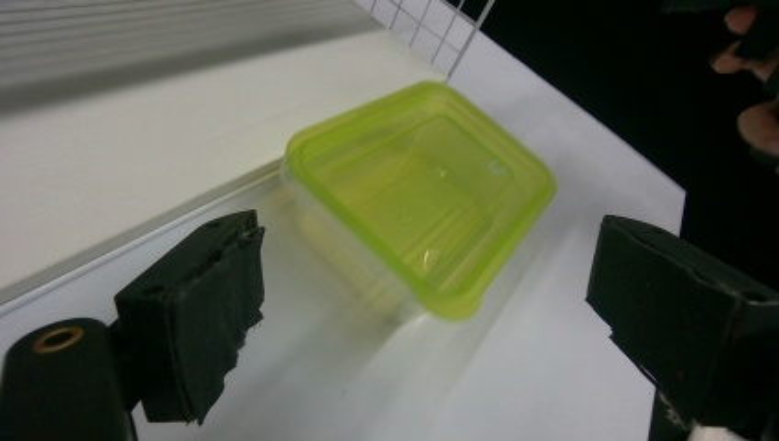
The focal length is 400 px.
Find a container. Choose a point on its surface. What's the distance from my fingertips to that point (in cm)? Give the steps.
Where the fingertips would meet: at (423, 247), depth ≈ 11.4 cm
Container: at (417, 188), depth ≈ 26.8 cm
Ahead = object depth − fingertip depth = 26.8 − 11.4 = 15.4 cm
Right of the fingertips ≈ 0.9 cm
Down from the fingertips ≈ -2.9 cm
Total distance = √(ahead² + right² + down²) = √(15.4² + 0.9² + (-2.9)²) = 15.7 cm
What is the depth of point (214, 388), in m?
0.072
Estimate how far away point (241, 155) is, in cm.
21.2
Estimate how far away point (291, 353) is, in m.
0.175
